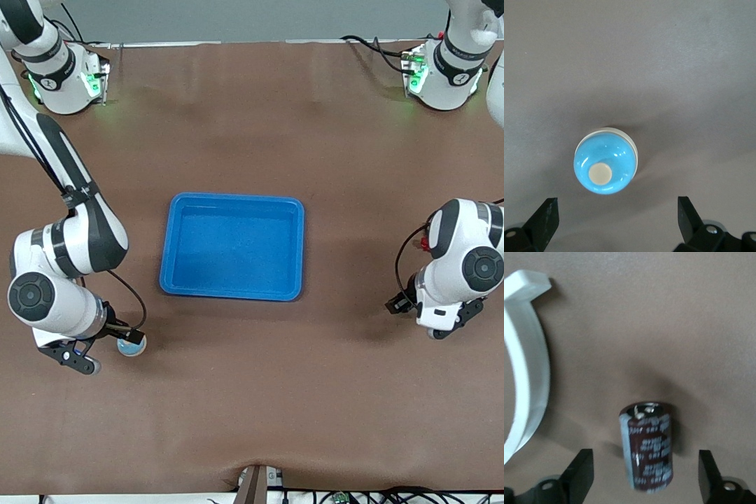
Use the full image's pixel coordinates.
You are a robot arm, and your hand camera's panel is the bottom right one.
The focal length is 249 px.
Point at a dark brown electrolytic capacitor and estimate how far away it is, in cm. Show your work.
Pixel: (648, 446)
Edges: (645, 401), (647, 492)
Apparent size = √((647 - 645)² + (492 - 401)²) = 91 px
Real size ≈ 5.3 cm
Depth = focal length × real size / apparent size = 249 × 5.3 / 91 = 14.5 cm
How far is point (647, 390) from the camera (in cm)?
15.5
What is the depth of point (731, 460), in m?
0.17
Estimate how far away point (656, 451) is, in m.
0.14
